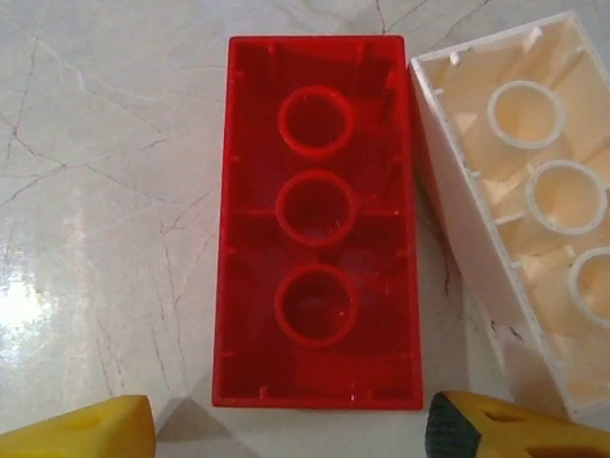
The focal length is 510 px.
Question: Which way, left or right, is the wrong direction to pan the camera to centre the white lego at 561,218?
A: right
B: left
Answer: B

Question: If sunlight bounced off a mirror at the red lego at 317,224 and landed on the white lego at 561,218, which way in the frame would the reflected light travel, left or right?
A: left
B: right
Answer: B

